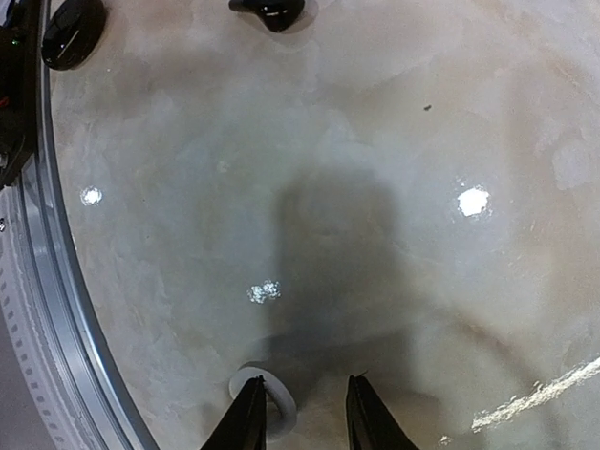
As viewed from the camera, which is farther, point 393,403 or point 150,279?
point 150,279

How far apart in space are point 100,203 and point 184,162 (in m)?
0.053

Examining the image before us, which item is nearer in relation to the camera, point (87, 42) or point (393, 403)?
point (393, 403)

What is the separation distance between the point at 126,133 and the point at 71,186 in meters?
0.050

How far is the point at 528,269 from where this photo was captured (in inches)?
3.09

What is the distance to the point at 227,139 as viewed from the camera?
109mm

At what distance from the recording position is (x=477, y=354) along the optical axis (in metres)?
0.083

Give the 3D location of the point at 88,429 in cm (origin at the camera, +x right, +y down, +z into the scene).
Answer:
(-13.1, 12.6, 14.4)

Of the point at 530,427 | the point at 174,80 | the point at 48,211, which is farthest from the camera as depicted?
the point at 48,211

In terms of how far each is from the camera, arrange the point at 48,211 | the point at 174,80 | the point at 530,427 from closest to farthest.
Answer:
the point at 530,427 < the point at 174,80 < the point at 48,211

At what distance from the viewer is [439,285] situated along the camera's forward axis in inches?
3.44

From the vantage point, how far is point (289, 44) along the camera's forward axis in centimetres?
10.1

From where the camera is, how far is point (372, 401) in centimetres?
7.4

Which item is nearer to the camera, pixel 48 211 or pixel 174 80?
pixel 174 80

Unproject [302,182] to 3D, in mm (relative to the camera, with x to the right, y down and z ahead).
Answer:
(1, -13, 100)

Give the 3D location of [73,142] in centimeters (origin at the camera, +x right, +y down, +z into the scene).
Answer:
(-12.1, -4.3, 14.1)

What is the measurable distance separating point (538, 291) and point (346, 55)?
0.095 meters

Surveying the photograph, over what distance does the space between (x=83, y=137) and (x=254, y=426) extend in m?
0.152

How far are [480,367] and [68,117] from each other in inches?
8.65

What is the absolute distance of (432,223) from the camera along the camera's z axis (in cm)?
8.8

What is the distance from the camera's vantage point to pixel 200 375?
0.114 meters

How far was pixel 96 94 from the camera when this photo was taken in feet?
0.442

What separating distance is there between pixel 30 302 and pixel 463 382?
0.787 ft
